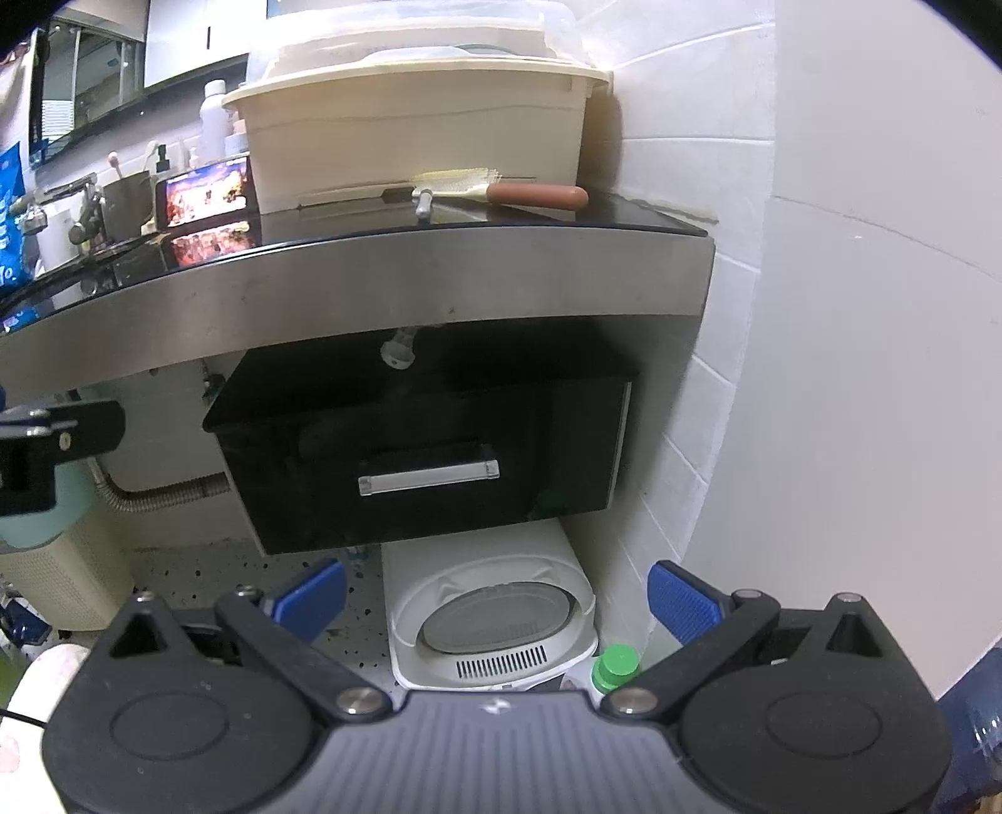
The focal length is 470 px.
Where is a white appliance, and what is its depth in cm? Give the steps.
Position in the image: (489, 614)
Opposite edges: (388, 625), (594, 596)
Size in pixels = sqrt((594 - 388)^2 + (625 - 596)^2) = 208 px
Real size: about 29.9 cm
Distance = focal length * real size / size in pixels = 470 * 29.9 / 208 = 67.6 cm
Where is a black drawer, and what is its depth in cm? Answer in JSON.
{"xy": [426, 439], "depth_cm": 47.1}
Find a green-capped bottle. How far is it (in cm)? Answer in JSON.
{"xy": [617, 665], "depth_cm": 54.0}
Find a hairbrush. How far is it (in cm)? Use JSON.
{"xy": [501, 190], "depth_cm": 34.5}
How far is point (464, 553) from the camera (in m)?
0.60
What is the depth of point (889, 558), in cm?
19.5
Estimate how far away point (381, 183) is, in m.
0.44
